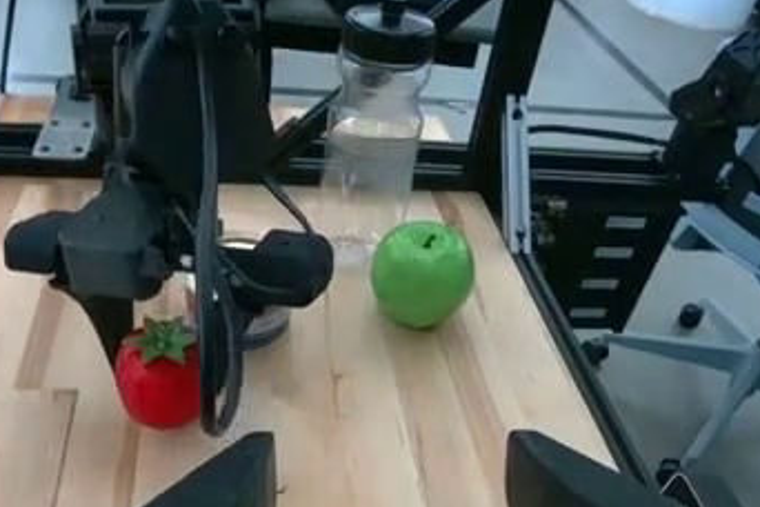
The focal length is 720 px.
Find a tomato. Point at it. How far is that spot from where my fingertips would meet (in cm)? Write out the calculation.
Where the fingertips would meet: pixel (397, 457), depth ≈ 11.0 cm
Tomato: pixel (158, 356), depth ≈ 44.0 cm
Ahead = object depth - fingertip depth = 44.0 - 11.0 = 33.0 cm
Right of the fingertips ≈ -11.5 cm
Down from the fingertips ≈ -0.3 cm
Straight-line distance = sqrt(ahead^2 + right^2 + down^2) = sqrt(33.0^2 + (-11.5)^2 + (-0.3)^2) = 34.9 cm
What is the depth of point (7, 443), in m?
0.449
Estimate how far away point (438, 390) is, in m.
0.527
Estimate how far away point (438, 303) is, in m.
0.543
